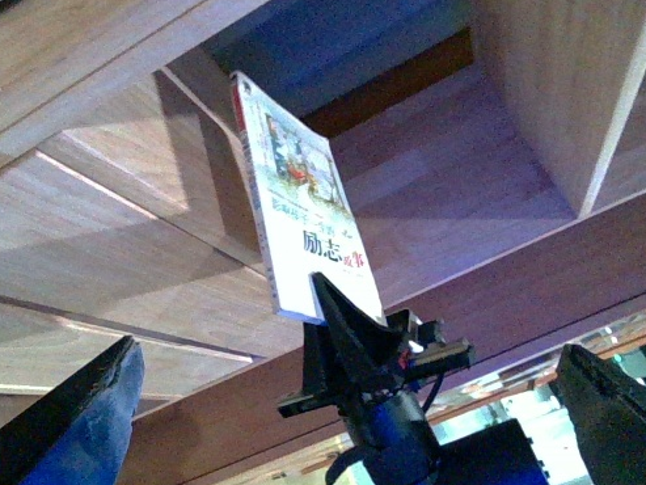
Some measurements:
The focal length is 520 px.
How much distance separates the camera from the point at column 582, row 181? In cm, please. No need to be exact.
61 cm
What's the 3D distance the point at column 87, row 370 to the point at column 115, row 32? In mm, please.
172 mm
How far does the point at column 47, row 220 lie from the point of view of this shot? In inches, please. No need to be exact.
12 in
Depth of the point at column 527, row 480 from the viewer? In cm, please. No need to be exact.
32 cm
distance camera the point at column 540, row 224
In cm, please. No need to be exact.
71 cm
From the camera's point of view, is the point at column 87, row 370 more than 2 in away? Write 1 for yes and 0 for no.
1
